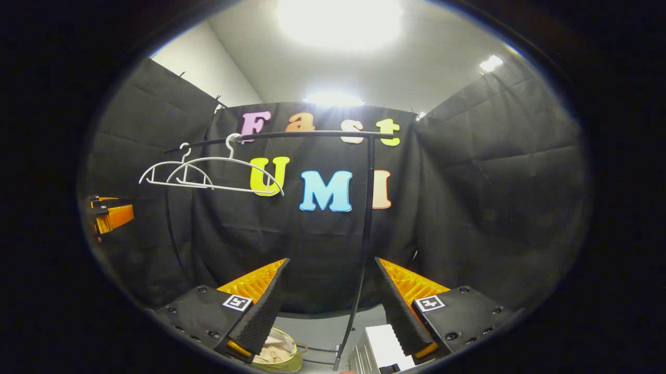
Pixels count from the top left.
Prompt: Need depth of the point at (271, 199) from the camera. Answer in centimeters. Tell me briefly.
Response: It's 103.9 centimeters away.

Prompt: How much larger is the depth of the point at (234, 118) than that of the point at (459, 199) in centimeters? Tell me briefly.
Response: Around 47.5 centimeters deeper.

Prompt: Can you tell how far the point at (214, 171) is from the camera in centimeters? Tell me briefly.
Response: Depth: 102.7 centimeters.

